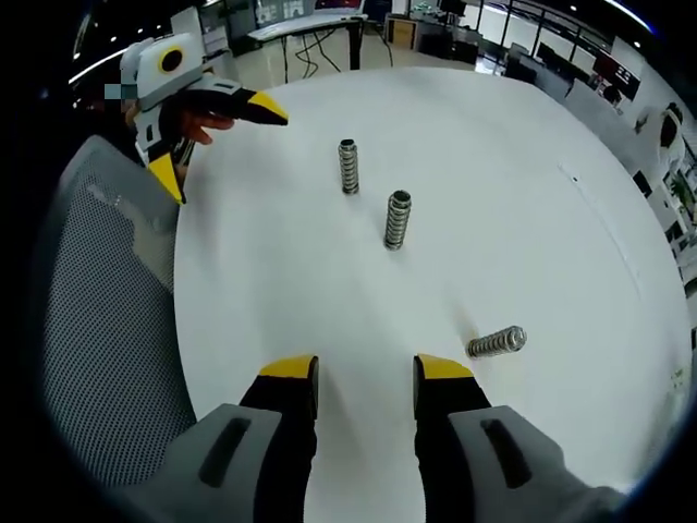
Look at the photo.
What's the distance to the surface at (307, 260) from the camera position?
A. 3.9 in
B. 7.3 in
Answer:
B
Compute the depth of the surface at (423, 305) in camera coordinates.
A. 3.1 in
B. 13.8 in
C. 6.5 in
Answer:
C
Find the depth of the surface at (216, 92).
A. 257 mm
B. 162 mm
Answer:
B
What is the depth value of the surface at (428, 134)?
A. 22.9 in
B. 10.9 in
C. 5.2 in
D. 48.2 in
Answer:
B
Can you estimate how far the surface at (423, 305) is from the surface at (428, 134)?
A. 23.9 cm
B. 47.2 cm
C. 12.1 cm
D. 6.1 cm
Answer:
A
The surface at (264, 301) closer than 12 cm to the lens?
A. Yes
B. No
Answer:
B
